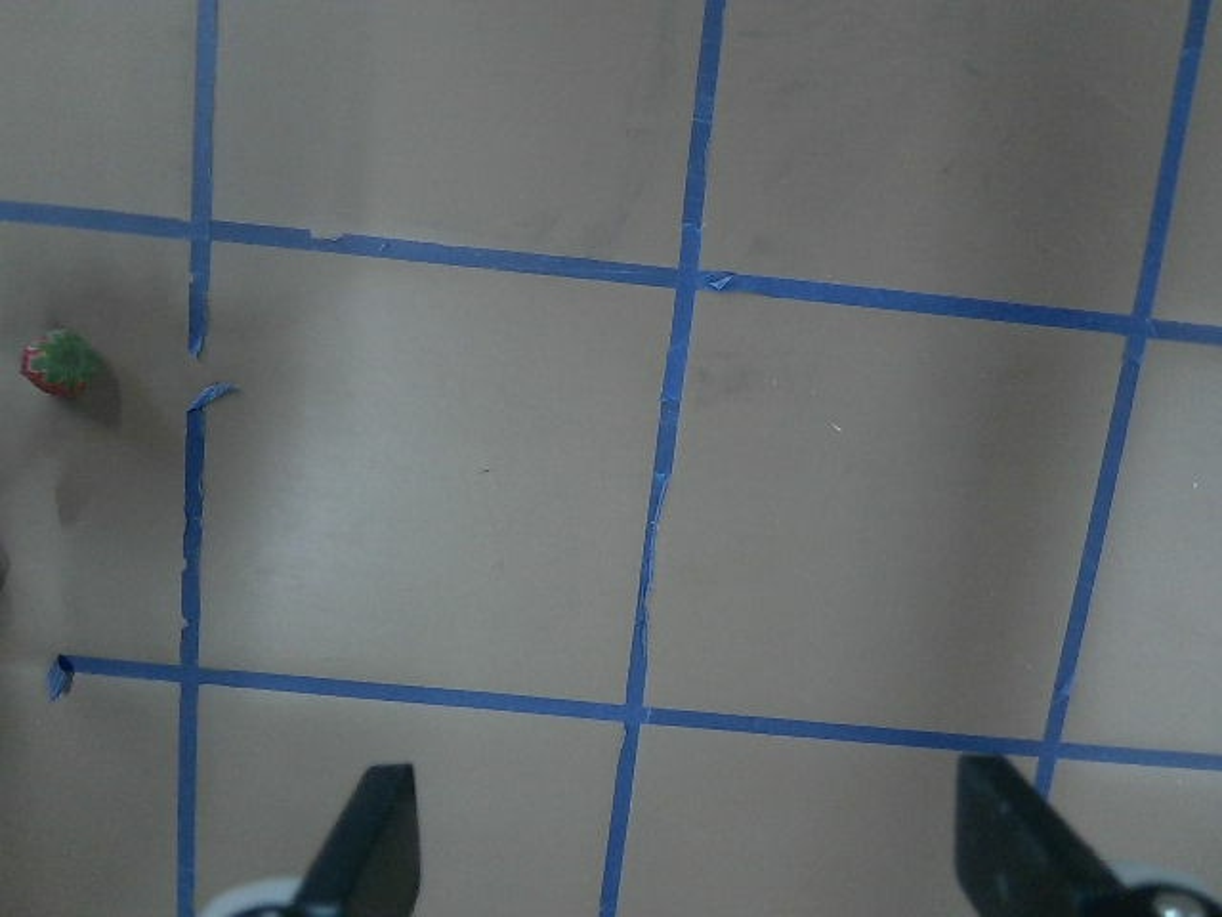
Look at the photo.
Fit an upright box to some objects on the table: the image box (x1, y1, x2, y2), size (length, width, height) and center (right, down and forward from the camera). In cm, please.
1. red and green strawberry: [21, 329, 101, 397], [2.8, 2.5, 3.1], [-26.5, -4.7, 43.5] cm

